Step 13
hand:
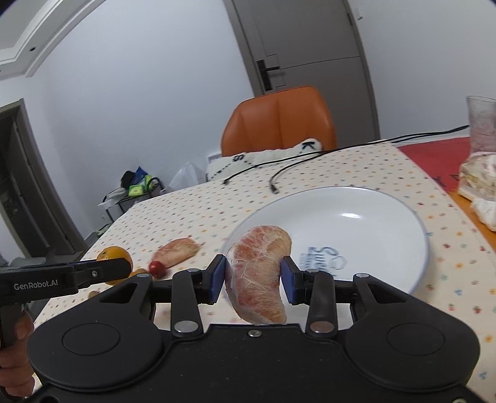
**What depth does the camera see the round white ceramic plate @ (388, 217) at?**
0.23 metres

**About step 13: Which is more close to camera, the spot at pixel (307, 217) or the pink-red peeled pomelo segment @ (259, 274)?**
The pink-red peeled pomelo segment @ (259, 274)

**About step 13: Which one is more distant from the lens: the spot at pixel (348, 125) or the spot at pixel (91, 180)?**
The spot at pixel (91, 180)

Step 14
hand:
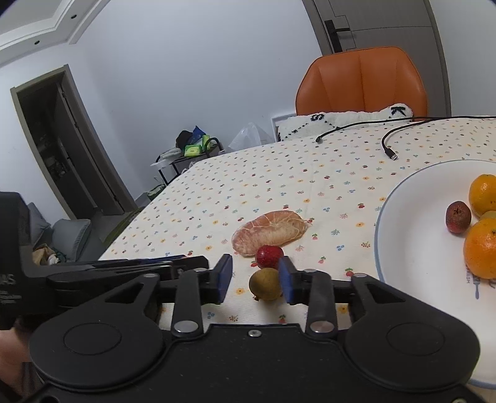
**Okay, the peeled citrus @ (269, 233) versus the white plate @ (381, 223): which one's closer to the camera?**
The white plate

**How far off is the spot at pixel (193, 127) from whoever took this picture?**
1.92 metres

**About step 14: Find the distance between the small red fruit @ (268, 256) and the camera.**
0.19 metres

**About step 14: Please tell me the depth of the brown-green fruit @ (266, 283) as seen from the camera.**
0.15 metres

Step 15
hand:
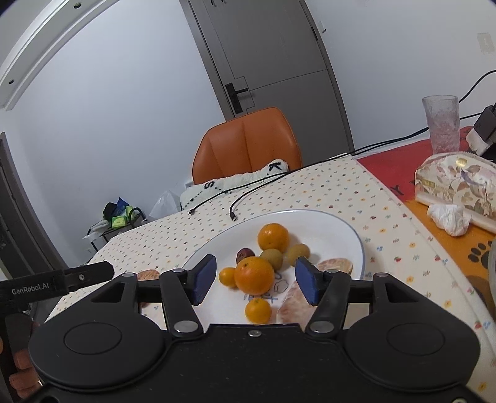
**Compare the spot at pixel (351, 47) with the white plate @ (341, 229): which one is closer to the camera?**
The white plate @ (341, 229)

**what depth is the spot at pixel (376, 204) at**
0.31 metres

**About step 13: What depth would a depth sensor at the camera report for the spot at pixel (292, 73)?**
1.45 metres

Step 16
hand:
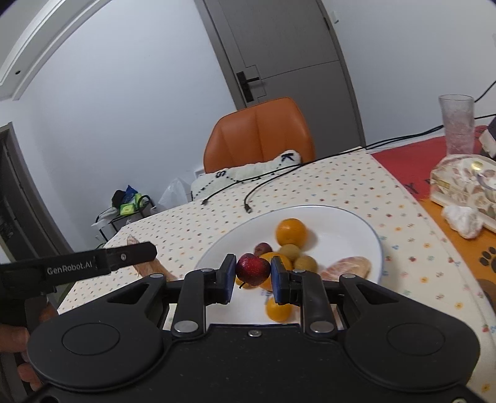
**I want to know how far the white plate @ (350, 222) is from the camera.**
0.25 metres

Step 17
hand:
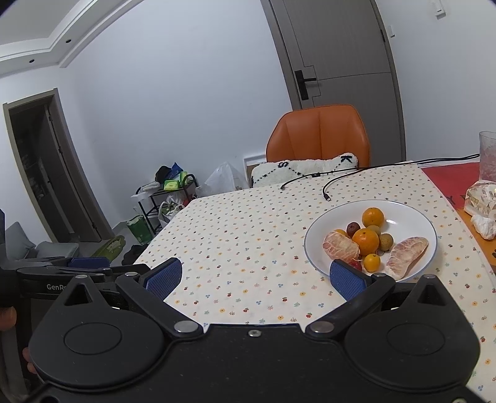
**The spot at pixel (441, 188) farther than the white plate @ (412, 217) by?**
0.09 metres

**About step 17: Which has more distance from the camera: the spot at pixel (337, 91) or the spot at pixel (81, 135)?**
The spot at pixel (81, 135)

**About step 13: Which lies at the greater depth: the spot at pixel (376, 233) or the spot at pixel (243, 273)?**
The spot at pixel (376, 233)

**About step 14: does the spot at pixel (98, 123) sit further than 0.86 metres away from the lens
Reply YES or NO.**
YES

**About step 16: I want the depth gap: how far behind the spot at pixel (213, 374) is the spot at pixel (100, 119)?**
1.59 metres

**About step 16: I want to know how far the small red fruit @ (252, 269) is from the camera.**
0.12 metres

